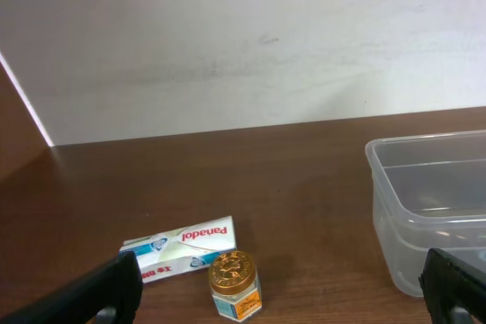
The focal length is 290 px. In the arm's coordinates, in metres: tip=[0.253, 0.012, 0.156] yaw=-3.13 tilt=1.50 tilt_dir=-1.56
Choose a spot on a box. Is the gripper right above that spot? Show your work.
Box: pixel (174, 252)
Spot straight below the gripper: below the picture
Offset right in the picture ≈ -0.126 m
Offset up in the picture ≈ 0.145 m
Picture right, in the arm's axes = (cos(yaw), sin(yaw)) = (cos(-3.13), sin(-3.13)) = (-1.000, -0.012)
Picture up, in the arm's axes = (-sin(yaw), cos(yaw)) = (0.012, -1.000)
Move = offset right × picture right + offset up × picture up = -0.126 × (-1.000, -0.012) + 0.145 × (0.012, -1.000) = (0.128, -0.143) m
Goal = tip + move = (0.253, 0.012) + (0.128, -0.143) = (0.381, -0.131) m
Distance to move = √(0.128² + (-0.143)²) = 0.192 m
Lined up (within 0.02 m)? 0.192 ≥ 0.02, so no
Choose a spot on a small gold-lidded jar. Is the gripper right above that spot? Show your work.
Small gold-lidded jar: pixel (232, 274)
Spot straight below the gripper: below the picture
Offset right in the picture ≈ -0.054 m
Offset up in the picture ≈ 0.096 m
Picture right, in the arm's axes = (cos(yaw), sin(yaw)) = (cos(-3.13), sin(-3.13)) = (-1.000, -0.012)
Picture up, in the arm's axes = (-sin(yaw), cos(yaw)) = (0.012, -1.000)
Move = offset right × picture right + offset up × picture up = -0.054 × (-1.000, -0.012) + 0.096 × (0.012, -1.000) = (0.055, -0.095) m
Goal = tip + move = (0.253, 0.012) + (0.055, -0.095) = (0.308, -0.083) m
Distance to move = √(0.055² + (-0.095)²) = 0.110 m
Lined up (within 0.02 m)? 0.110 ≥ 0.02, so no
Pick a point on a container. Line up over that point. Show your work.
Container: pixel (472, 187)
Spot straight below the gripper: below the picture
Offset right in the picture ≈ 0.199 m
Offset up in the picture ≈ 0.202 m
Picture right, in the arm's axes = (cos(yaw), sin(yaw)) = (cos(-3.13), sin(-3.13)) = (-1.000, -0.012)
Picture up, in the arm's axes = (-sin(yaw), cos(yaw)) = (0.012, -1.000)
Move = offset right × picture right + offset up × picture up = 0.199 × (-1.000, -0.012) + 0.202 × (0.012, -1.000) = (-0.197, -0.204) m
Goal = tip + move = (0.253, 0.012) + (-0.197, -0.204) = (0.056, -0.192) m
Distance to move = √((-0.197)² + (-0.204)²) = 0.284 m
Already lined up (within 0.02 m)? 0.284 ≥ 0.02, so no
